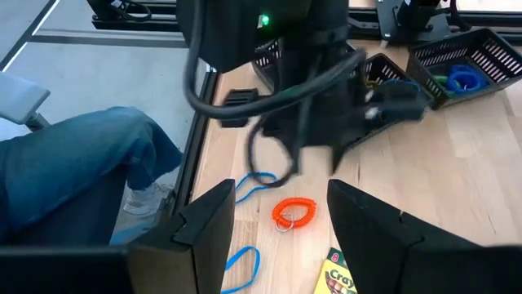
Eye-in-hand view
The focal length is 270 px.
Is the robot's gripper left of the yellow crayon box at (336,281) in this frame? Reply YES or NO.
YES
So, are my fingers currently left of the orange coil at (298,201)? Reply YES or NO.
YES
The yellow crayon box at (336,281) is the goal: which vertical direction on screen gets the orange coil at (298,201) there?
down
would the gripper's fingertips end up beyond the yellow crayon box at (336,281) after going 30 cm forward? Reply YES or NO.
YES
